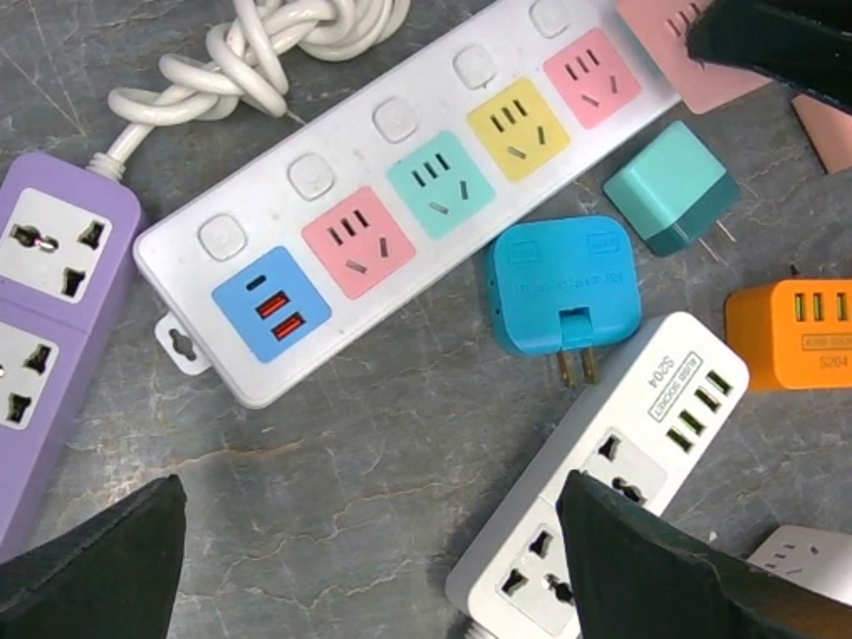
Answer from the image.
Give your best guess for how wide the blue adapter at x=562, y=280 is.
I'd say 6.8 cm.

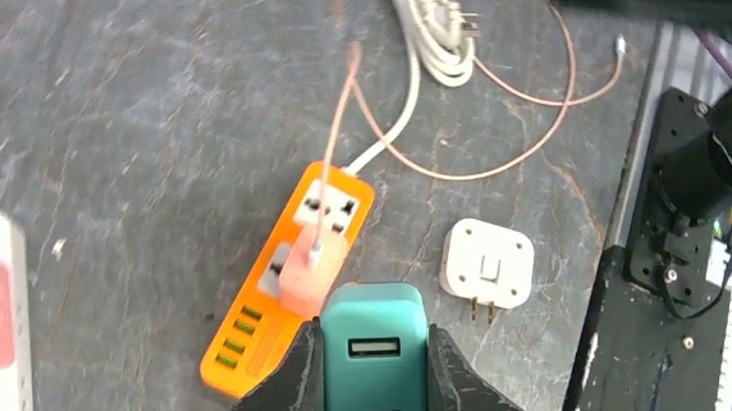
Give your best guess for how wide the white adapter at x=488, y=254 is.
I'd say 6.7 cm.

